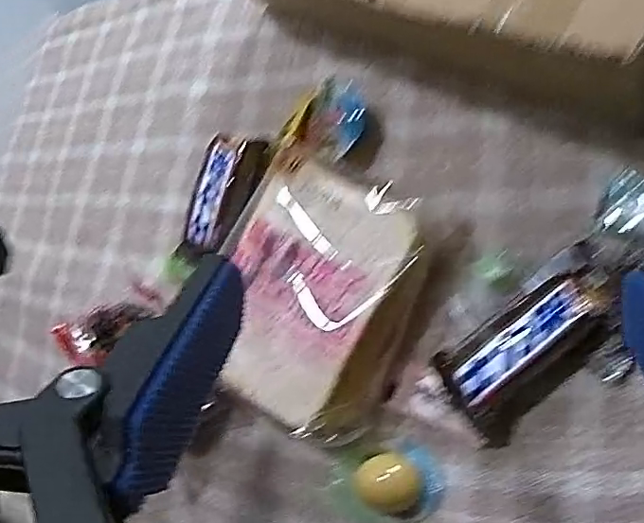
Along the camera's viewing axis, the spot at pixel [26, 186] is 0.45m out.
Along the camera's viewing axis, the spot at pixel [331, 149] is 0.28m out.
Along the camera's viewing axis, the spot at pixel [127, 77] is 0.41m out.
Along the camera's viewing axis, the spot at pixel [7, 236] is 0.45m out.
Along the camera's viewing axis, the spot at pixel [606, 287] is 0.20m out.
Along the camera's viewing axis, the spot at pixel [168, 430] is 0.09m out.
